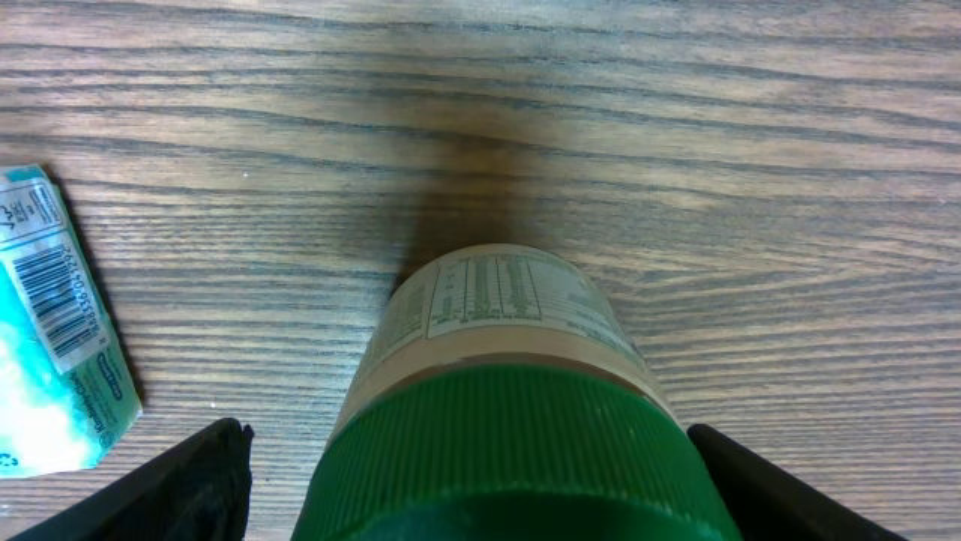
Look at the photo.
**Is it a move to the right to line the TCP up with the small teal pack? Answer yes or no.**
no

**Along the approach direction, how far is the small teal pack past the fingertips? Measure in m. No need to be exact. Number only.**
0.02

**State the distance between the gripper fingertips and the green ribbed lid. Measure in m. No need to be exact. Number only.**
0.04

